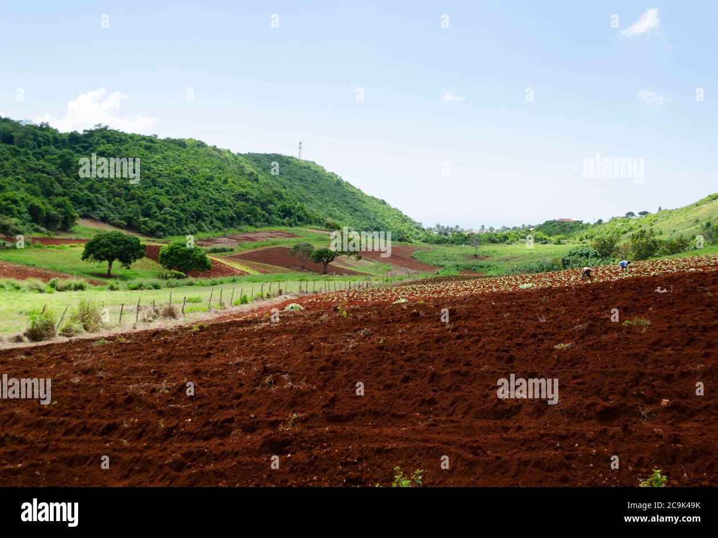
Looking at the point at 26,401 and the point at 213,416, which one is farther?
the point at 26,401

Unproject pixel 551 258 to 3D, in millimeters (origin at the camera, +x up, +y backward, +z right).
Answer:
(1246, -57141, 22451)

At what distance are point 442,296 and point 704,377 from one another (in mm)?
12909

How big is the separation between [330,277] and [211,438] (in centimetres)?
4553

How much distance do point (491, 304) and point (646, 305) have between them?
3.91m

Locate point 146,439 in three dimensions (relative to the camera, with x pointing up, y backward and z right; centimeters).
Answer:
(-245, -707, -305)

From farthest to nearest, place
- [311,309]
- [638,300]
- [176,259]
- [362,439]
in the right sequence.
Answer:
[176,259] → [311,309] → [638,300] → [362,439]

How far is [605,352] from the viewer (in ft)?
26.2

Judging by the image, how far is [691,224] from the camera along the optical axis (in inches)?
2742

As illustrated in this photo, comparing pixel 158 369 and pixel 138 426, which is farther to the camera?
pixel 158 369

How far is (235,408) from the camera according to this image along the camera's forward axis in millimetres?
7870

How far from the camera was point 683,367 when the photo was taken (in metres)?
6.96

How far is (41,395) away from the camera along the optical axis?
30.4 ft

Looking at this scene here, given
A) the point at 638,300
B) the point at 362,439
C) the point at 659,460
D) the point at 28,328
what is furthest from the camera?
the point at 28,328

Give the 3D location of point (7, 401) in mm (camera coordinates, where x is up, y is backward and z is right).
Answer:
(-2468, -9171, -6541)

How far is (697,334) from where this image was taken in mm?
8121

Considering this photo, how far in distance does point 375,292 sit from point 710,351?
19.7 metres

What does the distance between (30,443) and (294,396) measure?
3.86 metres

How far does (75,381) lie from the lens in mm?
9918

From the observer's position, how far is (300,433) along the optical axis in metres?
6.60

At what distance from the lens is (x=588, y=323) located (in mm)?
9602

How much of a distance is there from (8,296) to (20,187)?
190ft

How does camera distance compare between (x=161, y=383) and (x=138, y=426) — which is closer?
(x=138, y=426)
